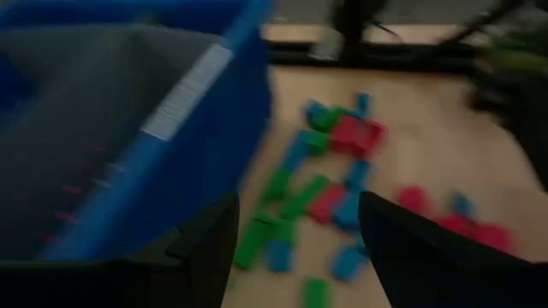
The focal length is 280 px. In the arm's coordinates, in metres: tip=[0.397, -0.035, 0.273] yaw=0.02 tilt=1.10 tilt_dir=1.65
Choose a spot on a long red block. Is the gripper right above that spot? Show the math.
Long red block: pixel (322, 208)
Going straight down, the gripper lands: below the picture
Offset right in the picture ≈ 0.025 m
Offset up in the picture ≈ 0.150 m
Picture right, in the arm's axes = (cos(yaw), sin(yaw)) = (cos(0.02), sin(0.02)) = (1.000, 0.020)
Picture up, in the arm's axes = (-sin(yaw), cos(yaw)) = (-0.020, 1.000)
Move = offset right × picture right + offset up × picture up = 0.025 × (1.000, 0.020) + 0.150 × (-0.020, 1.000) = (0.022, 0.150) m
Goal = tip + move = (0.397, -0.035) + (0.022, 0.150) = (0.419, 0.115) m
Distance to move = √(0.022² + 0.150²) = 0.152 m
Lined up (within 0.02 m)? 0.152 ≥ 0.02, so no
